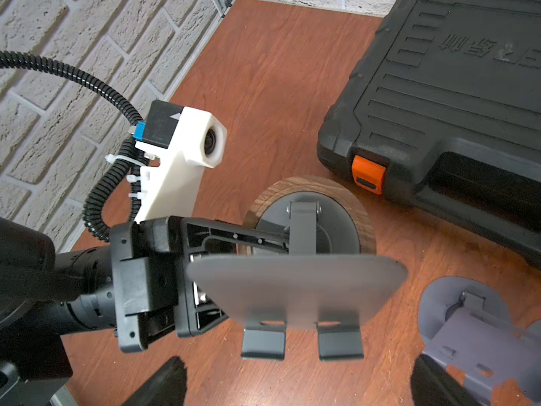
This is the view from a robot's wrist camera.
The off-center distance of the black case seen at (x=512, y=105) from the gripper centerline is 19cm right.
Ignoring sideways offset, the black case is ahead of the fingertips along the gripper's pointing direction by 20cm.
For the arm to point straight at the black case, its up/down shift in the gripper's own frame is 7cm up.
